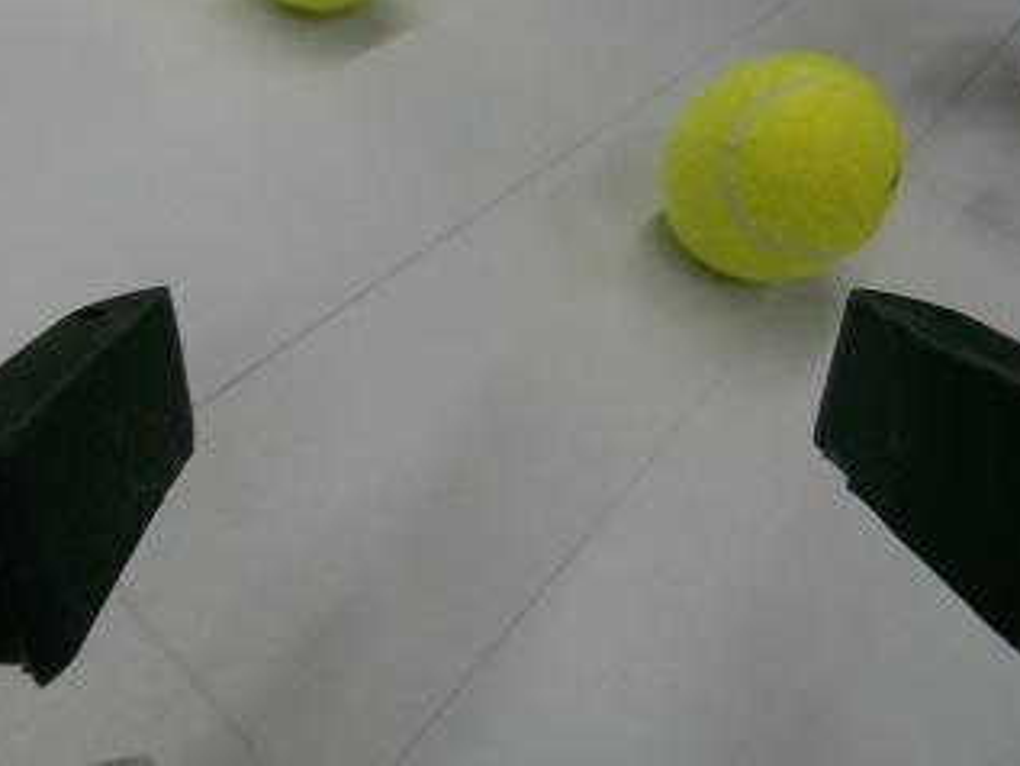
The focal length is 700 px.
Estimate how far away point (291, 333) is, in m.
0.189
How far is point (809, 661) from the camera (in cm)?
16.0
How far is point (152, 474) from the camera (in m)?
0.086
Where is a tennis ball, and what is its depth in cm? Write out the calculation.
Location: (783, 146)
Opposite edges: (783, 53), (783, 278)
Span in the image = 278 − 53 = 225 px
Actual span ≈ 6.2 cm
Distance from the camera = focal length × actual span ÷ span in the image = 700 × 6.2 ÷ 225 = 19.3 cm
